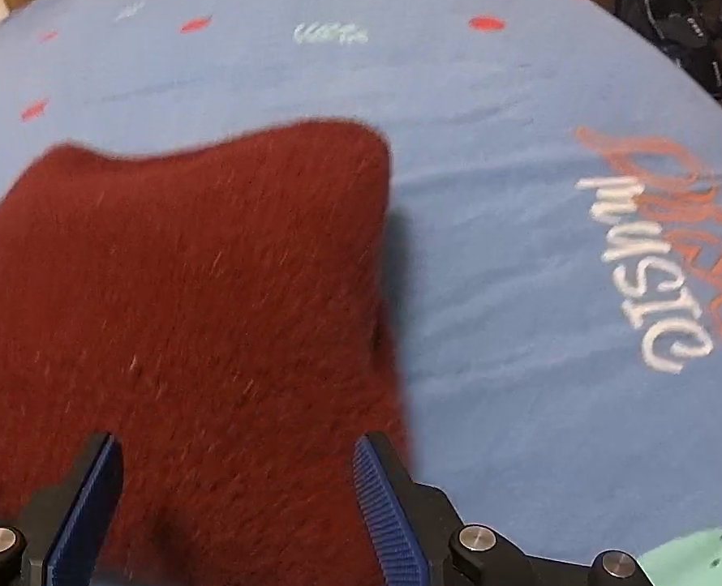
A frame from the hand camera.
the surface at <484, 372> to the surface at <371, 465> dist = 138 mm
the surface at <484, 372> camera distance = 230 mm
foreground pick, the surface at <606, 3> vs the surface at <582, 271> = the surface at <582, 271>
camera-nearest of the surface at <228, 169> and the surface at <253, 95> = the surface at <228, 169>
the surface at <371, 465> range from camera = 104 mm
